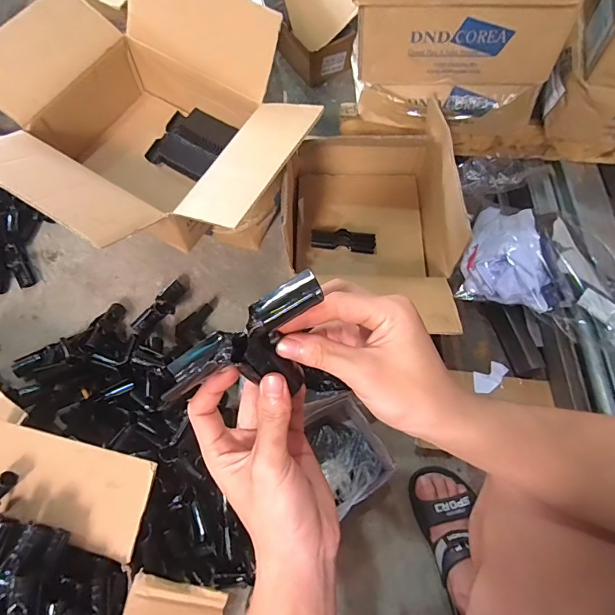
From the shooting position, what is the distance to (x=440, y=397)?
276 mm

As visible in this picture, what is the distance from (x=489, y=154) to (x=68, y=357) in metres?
0.932

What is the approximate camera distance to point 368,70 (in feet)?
2.385

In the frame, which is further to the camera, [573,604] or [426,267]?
[426,267]

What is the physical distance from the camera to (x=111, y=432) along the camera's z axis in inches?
29.29

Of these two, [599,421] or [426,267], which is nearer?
[599,421]

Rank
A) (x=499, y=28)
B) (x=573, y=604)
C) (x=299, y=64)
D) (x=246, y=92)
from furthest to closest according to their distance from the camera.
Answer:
(x=299, y=64)
(x=246, y=92)
(x=499, y=28)
(x=573, y=604)

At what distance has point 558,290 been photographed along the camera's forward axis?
0.777 metres

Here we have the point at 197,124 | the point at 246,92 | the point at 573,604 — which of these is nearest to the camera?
the point at 573,604

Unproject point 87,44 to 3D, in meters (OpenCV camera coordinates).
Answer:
(-0.388, -0.461, 0.741)

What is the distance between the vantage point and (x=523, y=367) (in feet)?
2.668

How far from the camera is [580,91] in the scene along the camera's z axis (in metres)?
0.736

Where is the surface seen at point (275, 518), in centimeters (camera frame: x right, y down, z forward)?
(-2.0, 13.4, 27.1)

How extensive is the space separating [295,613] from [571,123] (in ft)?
3.009

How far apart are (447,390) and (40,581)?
564 millimetres

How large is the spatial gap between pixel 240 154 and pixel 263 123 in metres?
0.073

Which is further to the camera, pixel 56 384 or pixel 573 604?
pixel 56 384

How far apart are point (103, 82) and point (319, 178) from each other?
465 millimetres

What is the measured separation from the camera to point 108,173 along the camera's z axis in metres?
0.876

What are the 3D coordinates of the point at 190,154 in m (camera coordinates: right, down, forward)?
(-0.228, -0.298, 0.826)

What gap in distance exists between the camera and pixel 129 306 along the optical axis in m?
0.886

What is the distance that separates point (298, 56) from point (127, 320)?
78.1cm

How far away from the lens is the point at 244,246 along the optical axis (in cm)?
90.5
